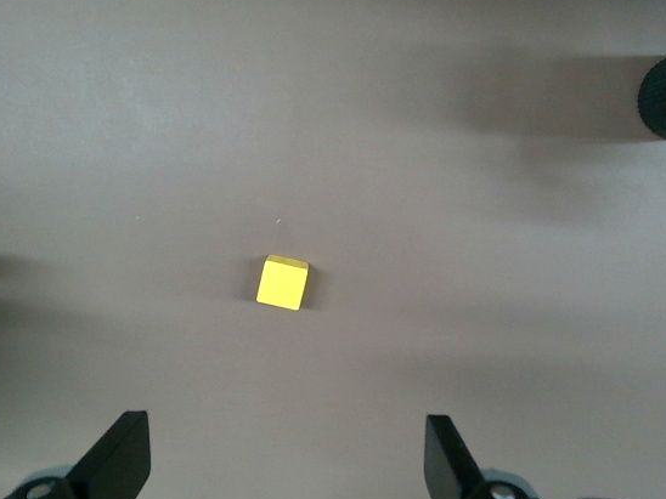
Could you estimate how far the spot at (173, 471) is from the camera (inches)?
24.4 inches
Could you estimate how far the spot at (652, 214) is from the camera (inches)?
22.8 inches
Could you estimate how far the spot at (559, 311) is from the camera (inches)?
23.4 inches
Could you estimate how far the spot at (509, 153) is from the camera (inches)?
22.4 inches
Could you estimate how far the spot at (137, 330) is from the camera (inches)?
23.4 inches
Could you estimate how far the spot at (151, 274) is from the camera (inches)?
23.0 inches
